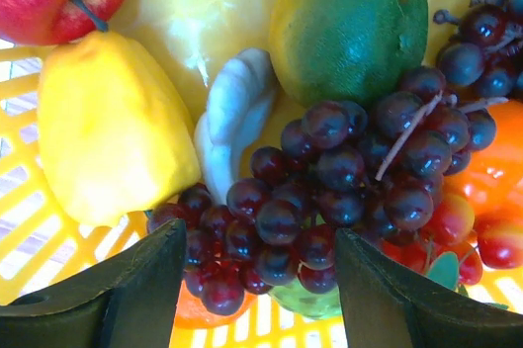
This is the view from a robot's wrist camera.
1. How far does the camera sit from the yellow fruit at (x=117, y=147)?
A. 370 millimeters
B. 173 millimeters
B
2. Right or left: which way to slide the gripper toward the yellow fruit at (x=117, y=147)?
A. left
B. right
A
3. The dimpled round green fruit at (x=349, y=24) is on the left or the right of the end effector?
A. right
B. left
A
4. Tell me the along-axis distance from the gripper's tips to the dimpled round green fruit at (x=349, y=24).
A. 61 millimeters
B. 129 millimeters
A
